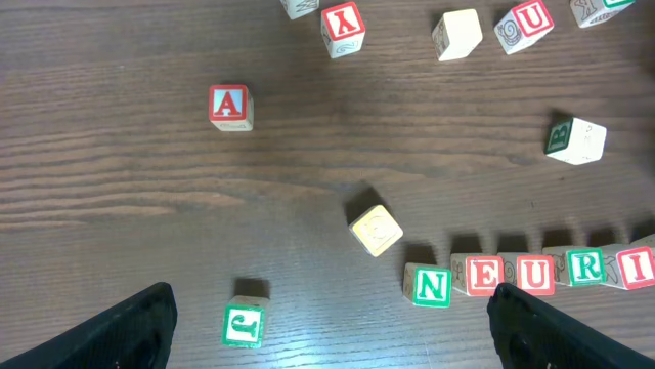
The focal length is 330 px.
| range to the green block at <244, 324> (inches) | 9.8 |
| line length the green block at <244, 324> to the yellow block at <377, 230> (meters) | 0.123 |
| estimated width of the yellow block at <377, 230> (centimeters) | 3.3 |
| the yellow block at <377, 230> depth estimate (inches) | 10.3 |
